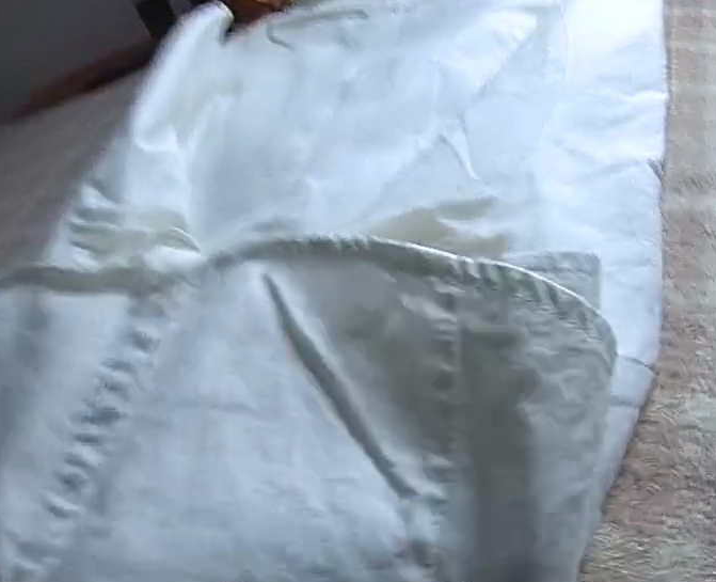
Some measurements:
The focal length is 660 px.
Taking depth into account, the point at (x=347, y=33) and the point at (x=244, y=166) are 11.1 cm apart.
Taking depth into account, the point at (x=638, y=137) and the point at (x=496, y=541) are 15.2 cm apart.
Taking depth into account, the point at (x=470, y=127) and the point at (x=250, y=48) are 18.4 cm apart.
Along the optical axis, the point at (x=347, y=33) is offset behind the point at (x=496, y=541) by 20.9 cm.
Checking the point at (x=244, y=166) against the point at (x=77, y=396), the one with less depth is the point at (x=77, y=396).
